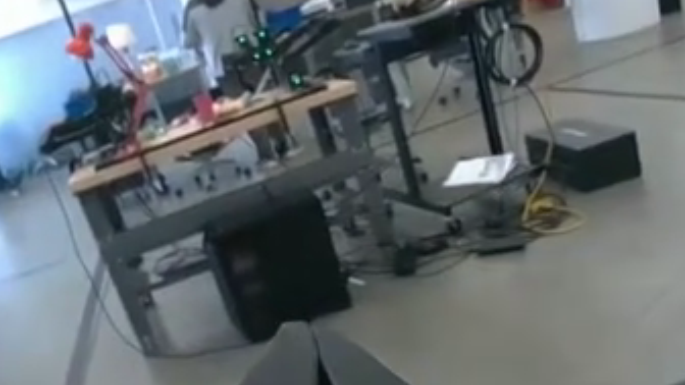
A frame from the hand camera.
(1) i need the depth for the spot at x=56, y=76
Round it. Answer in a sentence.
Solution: The camera sees the spot at x=56, y=76 at a depth of 5.0 m.
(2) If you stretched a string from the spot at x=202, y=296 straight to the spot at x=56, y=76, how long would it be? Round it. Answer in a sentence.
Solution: The segment joining the spot at x=202, y=296 and the spot at x=56, y=76 has a length of 2.7 m.
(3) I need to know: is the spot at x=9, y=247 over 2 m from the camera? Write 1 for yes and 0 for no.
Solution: 1
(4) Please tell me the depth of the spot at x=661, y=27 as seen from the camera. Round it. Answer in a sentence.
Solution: The estimated depth of the spot at x=661, y=27 from the camera is 5.5 m.
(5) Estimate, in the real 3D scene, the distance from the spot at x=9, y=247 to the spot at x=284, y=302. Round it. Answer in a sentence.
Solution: The distance of the spot at x=9, y=247 from the spot at x=284, y=302 is about 3.3 m.
